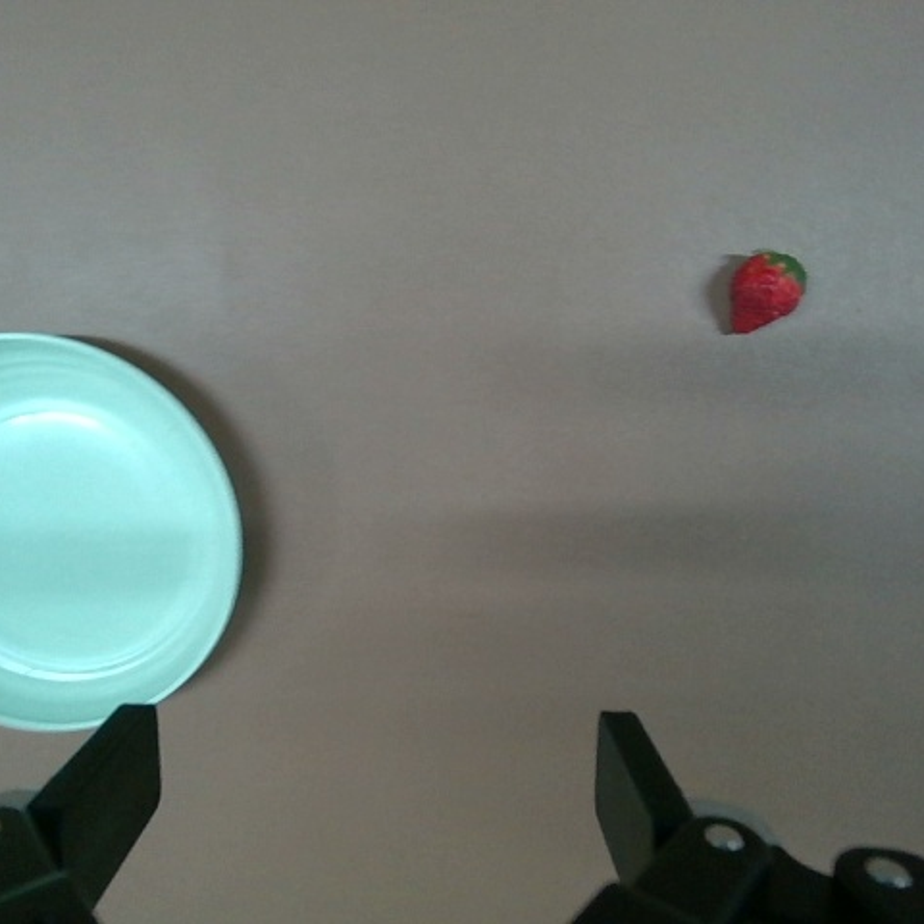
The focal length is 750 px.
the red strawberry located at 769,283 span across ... 3.0 cm
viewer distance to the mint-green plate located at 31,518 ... 37.8 cm
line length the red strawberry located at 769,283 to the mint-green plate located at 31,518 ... 37.3 cm
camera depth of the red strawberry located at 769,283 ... 33.2 cm
